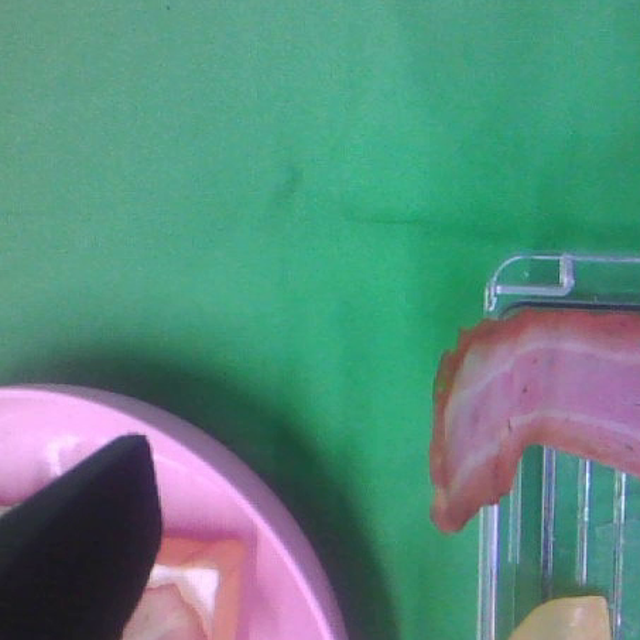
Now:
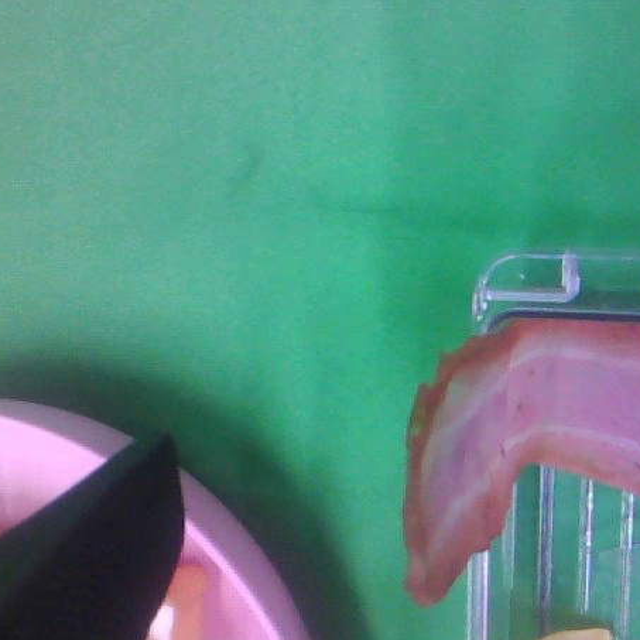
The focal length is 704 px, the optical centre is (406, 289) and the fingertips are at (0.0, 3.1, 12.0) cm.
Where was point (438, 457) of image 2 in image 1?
[458, 414]
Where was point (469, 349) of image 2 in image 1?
[483, 328]
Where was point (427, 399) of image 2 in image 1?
[449, 363]
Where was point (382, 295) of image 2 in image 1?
[406, 296]
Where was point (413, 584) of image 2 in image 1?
[437, 512]
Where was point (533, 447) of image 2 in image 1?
[536, 429]
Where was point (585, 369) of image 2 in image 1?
[582, 360]
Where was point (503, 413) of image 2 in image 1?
[511, 392]
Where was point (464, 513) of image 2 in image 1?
[478, 466]
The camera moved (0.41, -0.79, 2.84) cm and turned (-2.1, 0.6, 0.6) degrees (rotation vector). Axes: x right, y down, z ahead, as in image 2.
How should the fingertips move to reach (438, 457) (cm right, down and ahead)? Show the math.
Match in image 1: (458, 414)
Lens distortion: small
With the camera's turn undone = (458, 414) rotated by (2.1, -0.6, -0.6) degrees = (451, 387)
Shift in y = 387 - 457 = -70 px
Pixels from centre = 387 - 289 = 98 px
Depth = (focal length × move down - pixels from centre × move ahead) / shift = (704 × (-0.79) - 98 × 2.84) / (-70) = (-556.16 - 278.32) / (-70) = -834.48 / (-70) = 11.9 cm
Right of the camera = (x - centre x) × depth / focal length = (438 - 406) × 11.9 / 704 = 0.5 cm
Down from the camera = (y - centre y) × depth / focal length = (457 - 289) × 11.9 / 704 = 2.8 cm
From the fingertips = (right, down, depth) - fingertips = (0.5, 2.8, 11.9) - (0.0, 3.1, 12.0) = (0.5, -0.3, -0.1) cm
Between the fingers? yes
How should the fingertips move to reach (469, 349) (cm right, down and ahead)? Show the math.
Match in image 1: (483, 328)
Lens distortion: small
With the camera's turn undone = (483, 328) rotated by (2.1, -0.6, -0.6) degrees = (476, 301)
Shift in y = 301 - 349 = -48 px
Pixels from centre = 301 - 289 = 12 px
Depth = (focal length × move down - pixels from centre × move ahead) / shift = (704 × (-0.79) - 12 × 2.84) / (-48) = (-556.16 - 34.08) / (-48) = -590.24 / (-48) = 12.3 cm
Right of the camera = (x - centre x) × depth / focal length = (469 - 406) × 12.3 / 704 = 1.1 cm
Down from the camera = (y - centre y) × depth / focal length = (349 - 289) × 12.3 / 704 = 1.0 cm
From the fingertips = (right, down, depth) - fingertips = (1.1, 1.0, 12.3) - (0.0, 3.1, 12.0) = (1.1, -2.1, 0.3) cm
Between the fingers? no
